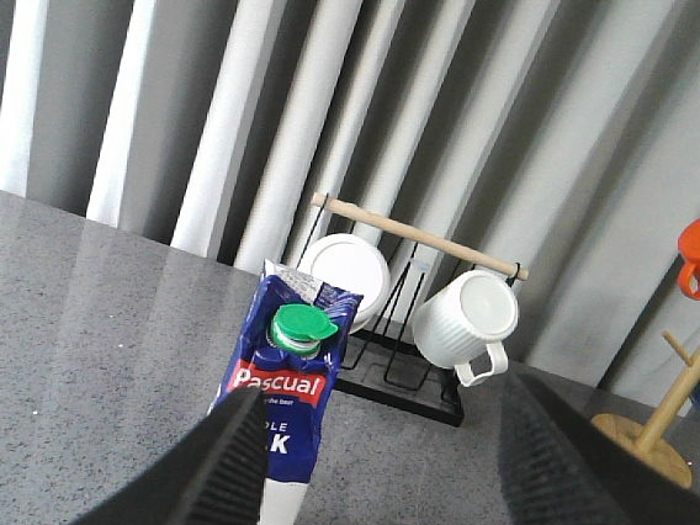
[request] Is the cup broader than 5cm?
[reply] Yes
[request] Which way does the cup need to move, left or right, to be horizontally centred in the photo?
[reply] Left
